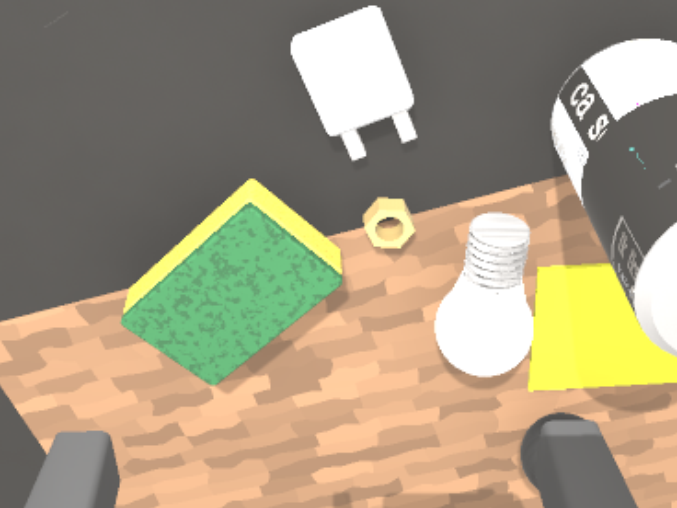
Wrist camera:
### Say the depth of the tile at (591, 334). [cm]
~44.2 cm.

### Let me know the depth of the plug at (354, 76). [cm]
~34.7 cm.

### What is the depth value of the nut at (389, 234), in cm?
~40.2 cm.

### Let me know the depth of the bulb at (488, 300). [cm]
~38.7 cm.

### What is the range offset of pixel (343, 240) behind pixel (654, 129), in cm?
~10.8 cm.

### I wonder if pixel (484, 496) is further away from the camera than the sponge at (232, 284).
Yep.

